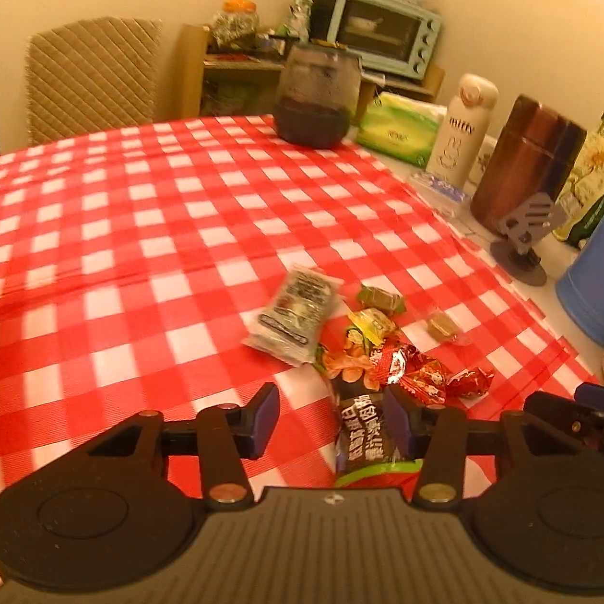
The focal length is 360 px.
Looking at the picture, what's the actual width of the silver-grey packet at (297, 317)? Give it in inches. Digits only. 1.6
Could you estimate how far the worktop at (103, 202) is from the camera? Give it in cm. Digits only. 31.0
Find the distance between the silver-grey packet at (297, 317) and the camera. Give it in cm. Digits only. 23.7
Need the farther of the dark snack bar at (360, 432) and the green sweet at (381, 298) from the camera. green sweet
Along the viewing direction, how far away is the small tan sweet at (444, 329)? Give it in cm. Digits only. 27.7
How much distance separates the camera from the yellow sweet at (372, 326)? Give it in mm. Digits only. 245
